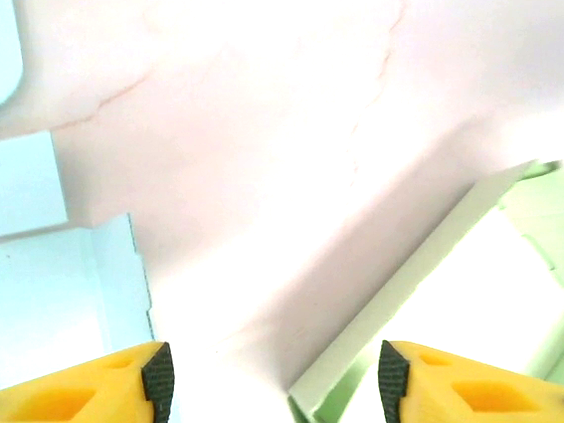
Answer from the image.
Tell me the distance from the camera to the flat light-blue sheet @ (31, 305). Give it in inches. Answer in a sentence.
The flat light-blue sheet @ (31, 305) is at a depth of 6.0 in.
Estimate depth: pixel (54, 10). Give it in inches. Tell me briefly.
The z-distance from the camera to pixel (54, 10) is 6.7 in.
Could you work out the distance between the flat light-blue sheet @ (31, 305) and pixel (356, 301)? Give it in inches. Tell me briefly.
The flat light-blue sheet @ (31, 305) and pixel (356, 301) are 5.5 in apart.
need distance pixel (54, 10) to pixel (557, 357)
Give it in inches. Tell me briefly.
The distance of pixel (54, 10) from pixel (557, 357) is about 11.9 in.
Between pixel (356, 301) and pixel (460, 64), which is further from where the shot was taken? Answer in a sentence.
Ranking pixel (460, 64) and pixel (356, 301) by depth, the farther comes out as pixel (460, 64).
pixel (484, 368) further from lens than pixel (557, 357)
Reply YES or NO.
NO
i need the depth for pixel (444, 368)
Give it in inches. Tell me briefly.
Looking through the camera, pixel (444, 368) is about 3.0 in away.
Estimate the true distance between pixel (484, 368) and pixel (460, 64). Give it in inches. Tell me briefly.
Pixel (484, 368) and pixel (460, 64) sit about 7.6 in from each other.
